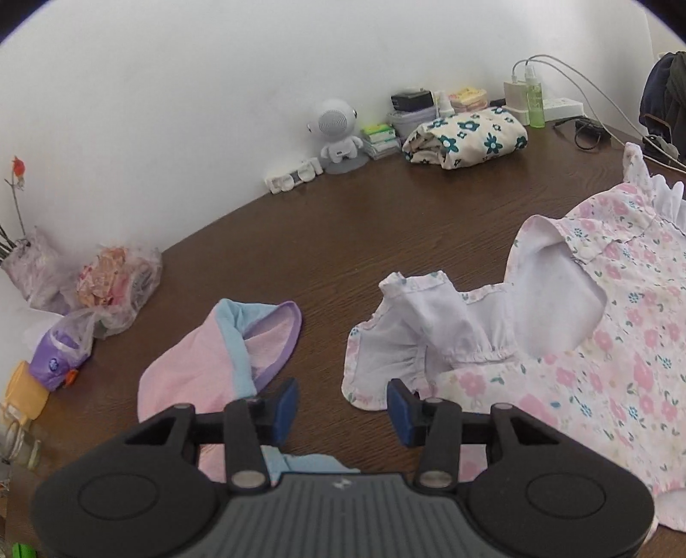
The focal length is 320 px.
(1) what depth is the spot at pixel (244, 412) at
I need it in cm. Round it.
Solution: 9 cm
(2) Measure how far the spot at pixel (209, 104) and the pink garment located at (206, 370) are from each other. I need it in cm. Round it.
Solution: 47 cm
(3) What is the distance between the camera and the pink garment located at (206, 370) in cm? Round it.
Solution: 25 cm
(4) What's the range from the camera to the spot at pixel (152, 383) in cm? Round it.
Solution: 25 cm
